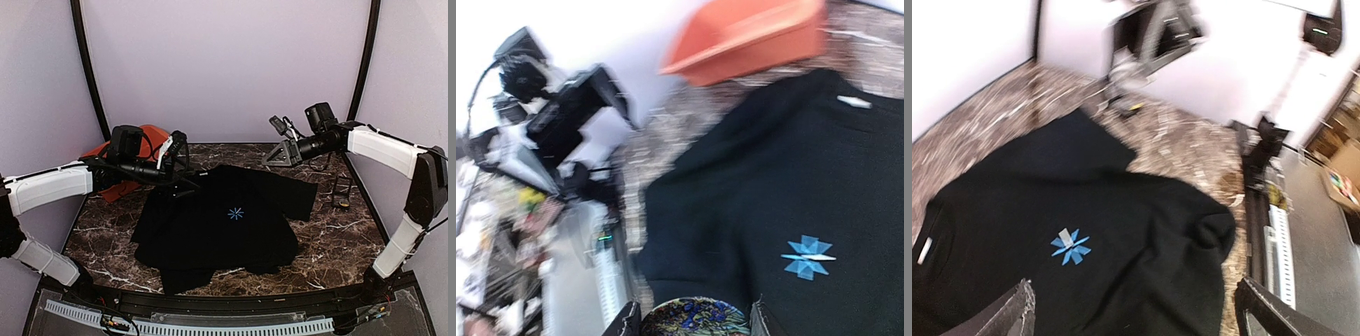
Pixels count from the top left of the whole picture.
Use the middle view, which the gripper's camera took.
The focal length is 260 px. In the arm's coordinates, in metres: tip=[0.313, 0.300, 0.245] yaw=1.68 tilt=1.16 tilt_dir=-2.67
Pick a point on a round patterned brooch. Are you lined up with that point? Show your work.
Round patterned brooch: pixel (696, 328)
Going straight down, the gripper lands at: (695, 314)
Error right in the image ~ 0.001 m
Error up in the image ~ -0.005 m
Image right, in the arm's axes = (cos(yaw), sin(yaw)) = (cos(1.68), sin(1.68)) = (-0.109, 0.994)
Image up, in the arm's axes = (-sin(yaw), cos(yaw)) = (-0.994, -0.109)
Move = error right * image right + error up * image up = 0.001 * (-0.109, 0.994) + (-0.005) * (-0.994, -0.109) = (0.005, 0.002) m
Goal = tip + move = (0.313, 0.300) + (0.005, 0.002) = (0.318, 0.302) m
Length of the move = sqrt(0.005**2 + 0.002**2) = 0.005 m
Lined up (within 0.02 m)? 0.005 < 0.02, so yes
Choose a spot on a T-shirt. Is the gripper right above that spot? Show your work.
T-shirt: pixel (779, 180)
Going straight down, the gripper lands at: (695, 314)
Error right in the image ~ -0.034 m, after correcting for the viewing angle (in raw pixels, the point is right of the landing spot)
Error up in the image ~ 0.192 m
Image right, in the arm's axes = (cos(yaw), sin(yaw)) = (cos(1.68), sin(1.68)) = (-0.109, 0.994)
Image up, in the arm's axes = (-sin(yaw), cos(yaw)) = (-0.994, -0.109)
Move = error right * image right + error up * image up = -0.034 * (-0.109, 0.994) + 0.192 * (-0.994, -0.109) = (-0.187, -0.055) m
Goal = tip + move = (0.313, 0.300) + (-0.187, -0.055) = (0.126, 0.245) m
Length of the move = sqrt((-0.187)**2 + (-0.055)**2) = 0.195 m
Lined up (within 0.02 m)? 0.195 >= 0.02, so no
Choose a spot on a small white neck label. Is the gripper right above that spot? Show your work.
Small white neck label: pixel (854, 102)
Going straight down, the gripper lands at: (695, 314)
Error right in the image ~ 0.112 m
Error up in the image ~ 0.263 m
Image right, in the arm's axes = (cos(yaw), sin(yaw)) = (cos(1.68), sin(1.68)) = (-0.109, 0.994)
Image up, in the arm's axes = (-sin(yaw), cos(yaw)) = (-0.994, -0.109)
Move = error right * image right + error up * image up = 0.112 * (-0.109, 0.994) + 0.263 * (-0.994, -0.109) = (-0.274, 0.083) m
Goal = tip + move = (0.313, 0.300) + (-0.274, 0.083) = (0.039, 0.383) m
Length of the move = sqrt((-0.274)**2 + 0.083**2) = 0.286 m
Lined up (within 0.02 m)? 0.286 >= 0.02, so no
